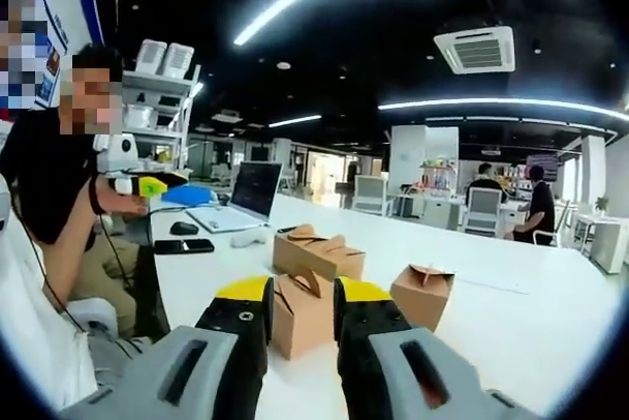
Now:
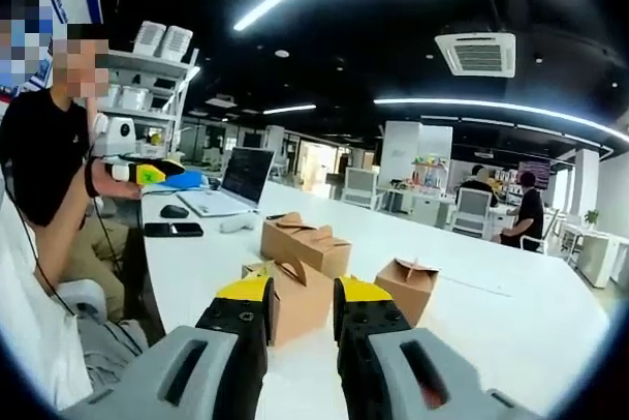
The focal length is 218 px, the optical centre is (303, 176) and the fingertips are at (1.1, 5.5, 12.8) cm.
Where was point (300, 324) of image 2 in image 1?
[315, 336]
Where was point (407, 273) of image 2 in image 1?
[423, 279]
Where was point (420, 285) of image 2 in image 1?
[437, 289]
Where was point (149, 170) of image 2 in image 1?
[151, 182]
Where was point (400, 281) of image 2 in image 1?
[416, 287]
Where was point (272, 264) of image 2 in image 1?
[285, 278]
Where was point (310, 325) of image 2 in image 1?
[325, 338]
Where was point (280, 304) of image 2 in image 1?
[294, 317]
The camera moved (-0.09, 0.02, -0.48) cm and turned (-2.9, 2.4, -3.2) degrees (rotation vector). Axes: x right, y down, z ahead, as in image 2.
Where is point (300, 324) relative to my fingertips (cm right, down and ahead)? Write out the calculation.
Match in image 1: (315, 336)
Lens distortion: too large to triangulate
Estimated depth: about 23.6 cm
Right of the camera: about -0.4 cm
Down from the camera: about 19.3 cm
From the fingertips = (right, down, depth) - fingertips = (-0.4, 19.3, 23.6) - (1.1, 5.5, 12.8) = (-1.5, 13.8, 10.8) cm
If I closed now, would that point be between the fingertips? no
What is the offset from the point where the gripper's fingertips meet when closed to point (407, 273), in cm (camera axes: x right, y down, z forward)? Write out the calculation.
Match in image 1: (423, 279)
Lens distortion: too large to triangulate
Estimated depth: about 29.5 cm
Right of the camera: about 16.7 cm
Down from the camera: about 15.6 cm
From the fingertips = (right, down, depth) - fingertips = (16.7, 15.6, 29.5) - (1.1, 5.5, 12.8) = (15.6, 10.1, 16.7) cm
If I closed now, would that point be between the fingertips? no
